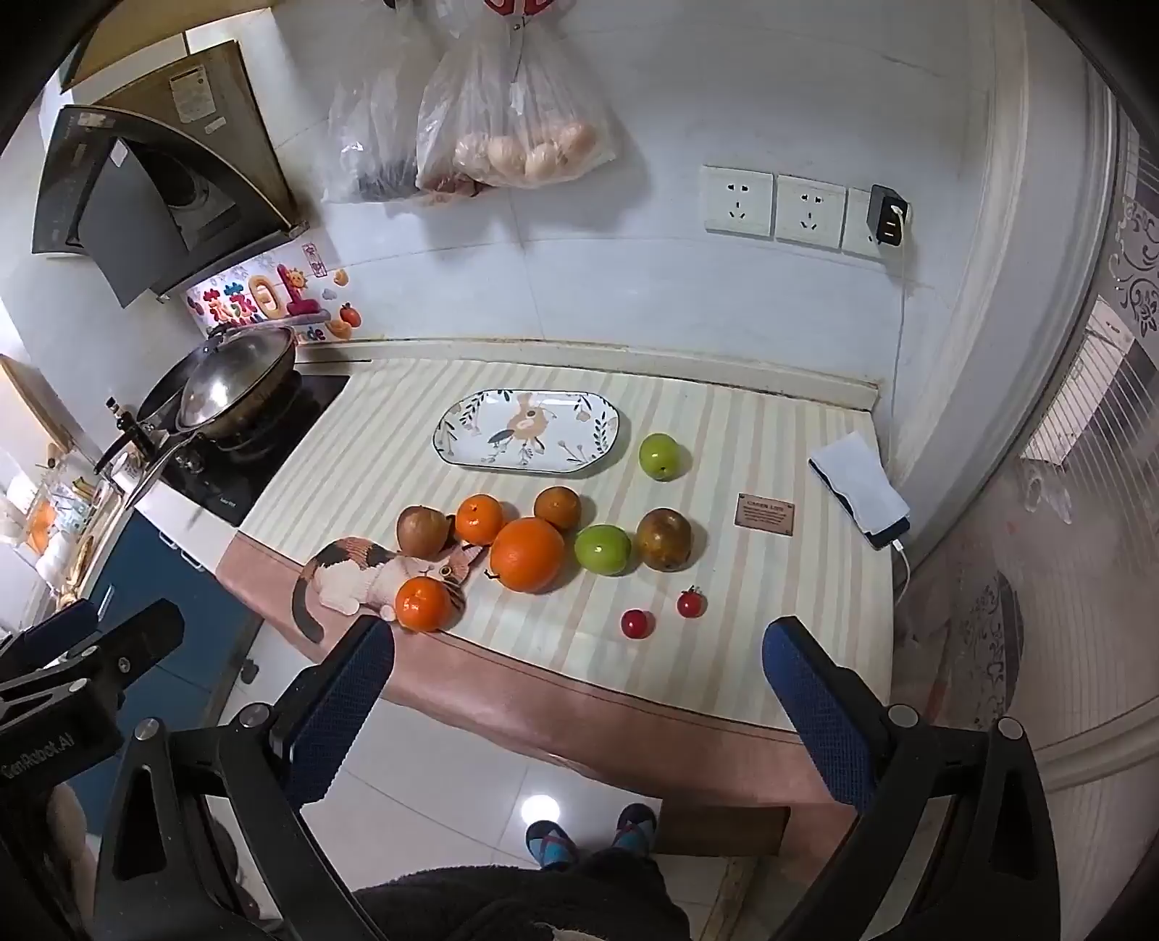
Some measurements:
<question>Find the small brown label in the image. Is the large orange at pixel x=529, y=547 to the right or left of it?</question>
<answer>left</answer>
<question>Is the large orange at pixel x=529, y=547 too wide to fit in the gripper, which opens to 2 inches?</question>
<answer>yes</answer>
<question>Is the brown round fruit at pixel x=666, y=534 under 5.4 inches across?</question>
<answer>yes</answer>
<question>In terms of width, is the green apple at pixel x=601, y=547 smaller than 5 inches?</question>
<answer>yes</answer>
